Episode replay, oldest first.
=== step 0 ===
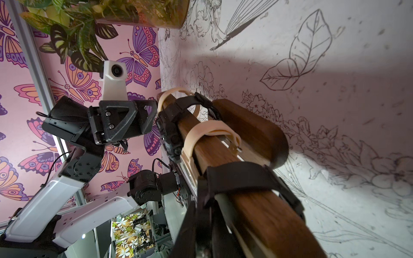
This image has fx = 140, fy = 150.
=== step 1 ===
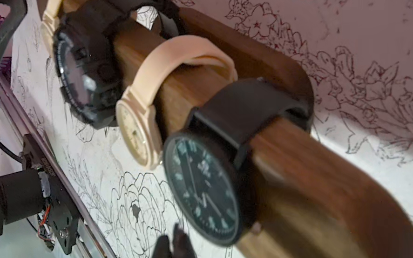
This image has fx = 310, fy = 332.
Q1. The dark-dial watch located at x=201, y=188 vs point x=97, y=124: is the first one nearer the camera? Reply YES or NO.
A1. YES

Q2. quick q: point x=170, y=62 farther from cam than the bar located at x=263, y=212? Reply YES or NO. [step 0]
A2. YES

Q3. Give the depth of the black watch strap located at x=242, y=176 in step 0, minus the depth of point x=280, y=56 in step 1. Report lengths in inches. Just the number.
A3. -3.7

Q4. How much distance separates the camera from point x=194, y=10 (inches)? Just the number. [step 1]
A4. 8.7

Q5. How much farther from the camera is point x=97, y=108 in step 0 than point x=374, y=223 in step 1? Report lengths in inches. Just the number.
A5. 6.4

